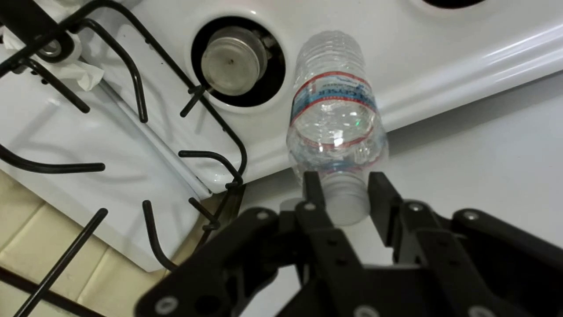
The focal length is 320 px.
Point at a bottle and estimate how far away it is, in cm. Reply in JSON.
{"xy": [337, 137], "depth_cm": 18.8}
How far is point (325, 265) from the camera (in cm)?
8.7
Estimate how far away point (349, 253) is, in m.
0.09
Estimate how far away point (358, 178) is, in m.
0.17
